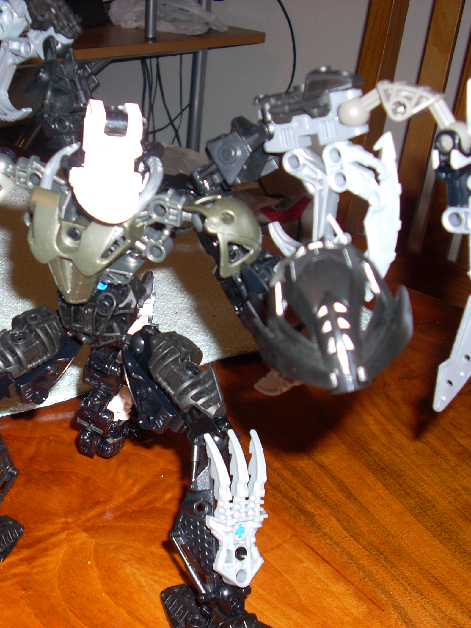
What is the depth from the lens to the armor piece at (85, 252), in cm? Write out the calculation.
Opposite edges: (32, 190), (139, 236)
Actual size across the view ≈ 4.5 cm
Size in the image = √((139 - 32)² + (236 - 190)²) = 116 px
Focal length ≈ 890 px
Distance from the camera = focal length · actual size / size in the image = 890 · 4.5 / 116 = 34.5 cm
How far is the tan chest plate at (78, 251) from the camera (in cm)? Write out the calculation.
Opposite edges: (30, 197), (134, 242)
Actual size across the view ≈ 4.4 cm
Size in the image = √((134 - 30)² + (242 - 197)²) = 113 px
Distance from the camera = focal length · actual size / size in the image = 890 · 4.4 / 113 = 34.7 cm
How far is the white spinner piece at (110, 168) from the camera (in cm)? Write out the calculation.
Opposite edges: (126, 102), (114, 223)
Actual size across the view ≈ 4.4 cm
Size in the image = √((126 - 114)² + (223 - 102)²) = 122 px
Distance from the camera = focal length · actual size / size in the image = 890 · 4.4 / 122 = 32.1 cm
